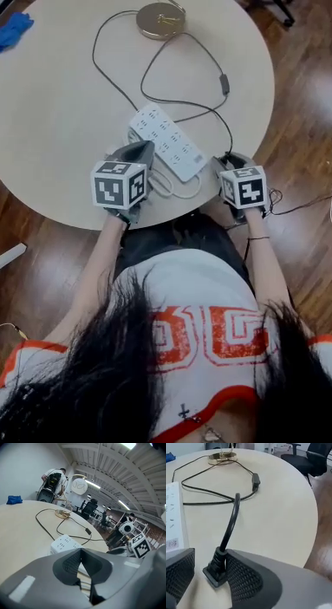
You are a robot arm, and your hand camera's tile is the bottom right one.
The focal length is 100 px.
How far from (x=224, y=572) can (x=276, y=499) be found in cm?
18.0

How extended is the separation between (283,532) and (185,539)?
0.155m

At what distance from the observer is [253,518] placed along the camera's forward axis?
7.11 inches

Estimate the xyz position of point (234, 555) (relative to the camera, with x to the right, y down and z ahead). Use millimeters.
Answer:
(-14, 30, 99)

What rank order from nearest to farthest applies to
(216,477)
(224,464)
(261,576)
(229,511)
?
(261,576) < (229,511) < (216,477) < (224,464)

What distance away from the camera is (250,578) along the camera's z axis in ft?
0.262

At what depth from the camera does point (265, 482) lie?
0.264 m

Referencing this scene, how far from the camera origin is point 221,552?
0.102 m

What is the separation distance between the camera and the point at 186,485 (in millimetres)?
221

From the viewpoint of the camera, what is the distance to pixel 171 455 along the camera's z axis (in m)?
0.419

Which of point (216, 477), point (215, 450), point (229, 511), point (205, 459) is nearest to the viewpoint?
point (229, 511)

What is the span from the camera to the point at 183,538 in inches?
4.41

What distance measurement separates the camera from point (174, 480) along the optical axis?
250 millimetres

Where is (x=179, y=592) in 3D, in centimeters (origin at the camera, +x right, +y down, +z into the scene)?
(-6.4, 7.5, 7.7)

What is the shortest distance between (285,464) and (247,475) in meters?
0.217

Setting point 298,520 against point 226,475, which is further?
point 226,475

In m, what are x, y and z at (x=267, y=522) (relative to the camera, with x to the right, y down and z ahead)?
(0.032, -0.005, 0.177)

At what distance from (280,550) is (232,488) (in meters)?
0.179

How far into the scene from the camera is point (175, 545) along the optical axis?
0.100 m

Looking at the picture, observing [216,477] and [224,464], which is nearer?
[216,477]

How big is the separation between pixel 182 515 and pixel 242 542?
0.374 ft

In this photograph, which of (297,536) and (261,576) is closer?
(261,576)
